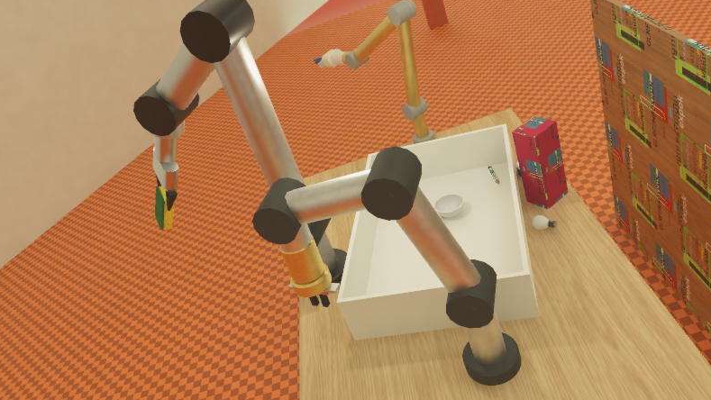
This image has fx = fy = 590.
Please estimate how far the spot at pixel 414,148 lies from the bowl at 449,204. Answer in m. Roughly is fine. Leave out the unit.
0.2

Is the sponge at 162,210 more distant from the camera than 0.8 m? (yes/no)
Yes.

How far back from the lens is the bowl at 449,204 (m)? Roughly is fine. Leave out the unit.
1.6

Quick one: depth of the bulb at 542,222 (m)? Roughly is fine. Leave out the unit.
1.4

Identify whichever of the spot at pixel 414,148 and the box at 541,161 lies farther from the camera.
spot at pixel 414,148

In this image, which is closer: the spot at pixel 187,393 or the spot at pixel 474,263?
spot at pixel 474,263

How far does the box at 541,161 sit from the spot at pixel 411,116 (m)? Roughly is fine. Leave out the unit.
0.5

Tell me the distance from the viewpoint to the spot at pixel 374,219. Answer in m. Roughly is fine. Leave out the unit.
1.6

